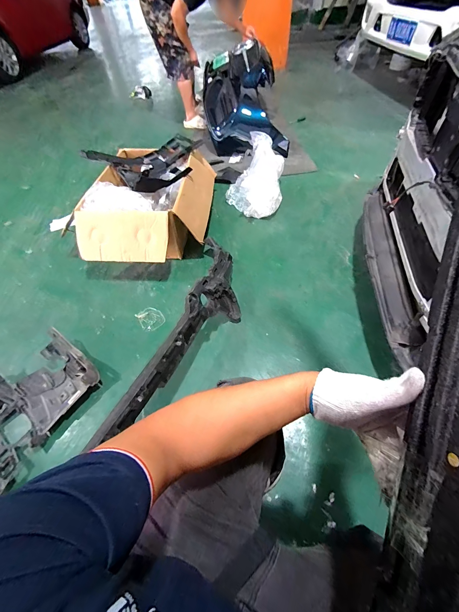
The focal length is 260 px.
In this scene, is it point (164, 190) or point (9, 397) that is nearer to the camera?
point (9, 397)

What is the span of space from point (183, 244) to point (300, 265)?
2.054 feet

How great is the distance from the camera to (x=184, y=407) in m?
0.349

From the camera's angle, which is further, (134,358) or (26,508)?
(134,358)

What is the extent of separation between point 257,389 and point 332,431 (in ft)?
2.055

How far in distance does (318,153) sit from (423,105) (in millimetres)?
1091

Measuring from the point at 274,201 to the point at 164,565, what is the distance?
5.017 feet

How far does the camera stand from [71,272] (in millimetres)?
1335

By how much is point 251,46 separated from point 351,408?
2806 millimetres

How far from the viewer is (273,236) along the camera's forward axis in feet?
4.757

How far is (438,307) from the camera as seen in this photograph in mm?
254

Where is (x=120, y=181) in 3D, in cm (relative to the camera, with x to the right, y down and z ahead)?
(-66.1, -75.5, 155.6)

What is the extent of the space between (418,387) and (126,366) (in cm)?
98.9

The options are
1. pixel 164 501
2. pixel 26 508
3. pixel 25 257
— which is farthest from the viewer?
pixel 25 257

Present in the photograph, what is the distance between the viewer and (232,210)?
1598 mm

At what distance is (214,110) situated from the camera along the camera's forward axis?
204.5 centimetres

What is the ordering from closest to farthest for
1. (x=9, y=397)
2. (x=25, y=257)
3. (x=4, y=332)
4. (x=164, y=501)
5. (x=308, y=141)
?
(x=164, y=501), (x=9, y=397), (x=4, y=332), (x=25, y=257), (x=308, y=141)

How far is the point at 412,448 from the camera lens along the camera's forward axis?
0.838 feet

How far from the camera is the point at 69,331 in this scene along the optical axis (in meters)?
1.130

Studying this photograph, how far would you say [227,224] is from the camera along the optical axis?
152.2cm

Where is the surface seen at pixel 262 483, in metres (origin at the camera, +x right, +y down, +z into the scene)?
(0.055, 0.298, 0.430)

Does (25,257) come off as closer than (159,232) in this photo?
No

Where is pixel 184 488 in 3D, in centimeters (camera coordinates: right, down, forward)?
(-7.0, 28.2, 39.6)
